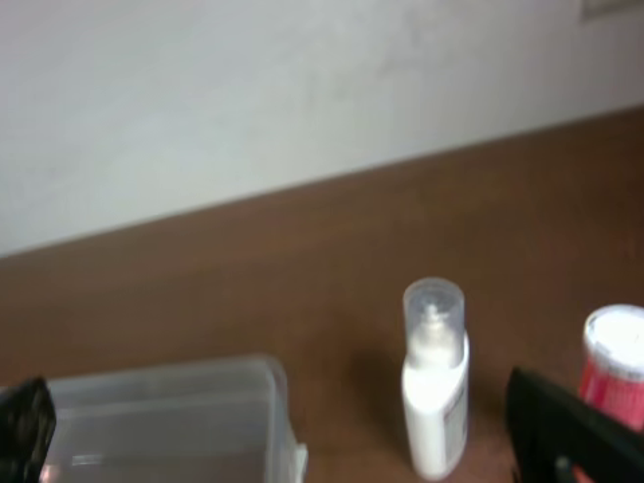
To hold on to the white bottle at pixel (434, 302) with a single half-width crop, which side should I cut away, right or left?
Left
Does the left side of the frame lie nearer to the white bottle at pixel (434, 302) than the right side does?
No
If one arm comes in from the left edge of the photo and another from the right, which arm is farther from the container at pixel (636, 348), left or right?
Left
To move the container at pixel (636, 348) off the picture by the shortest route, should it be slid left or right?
Right
